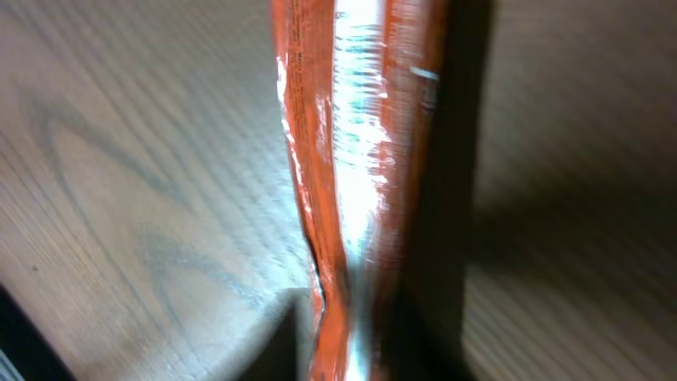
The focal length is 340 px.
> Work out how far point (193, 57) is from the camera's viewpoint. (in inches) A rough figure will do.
roughly 5 in
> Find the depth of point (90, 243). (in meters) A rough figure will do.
roughly 0.19 m
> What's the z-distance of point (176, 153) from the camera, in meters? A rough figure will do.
roughly 0.14 m
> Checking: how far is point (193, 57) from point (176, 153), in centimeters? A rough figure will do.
roughly 4 cm
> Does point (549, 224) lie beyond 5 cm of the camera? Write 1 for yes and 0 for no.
1
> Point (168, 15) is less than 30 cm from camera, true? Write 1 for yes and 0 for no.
1
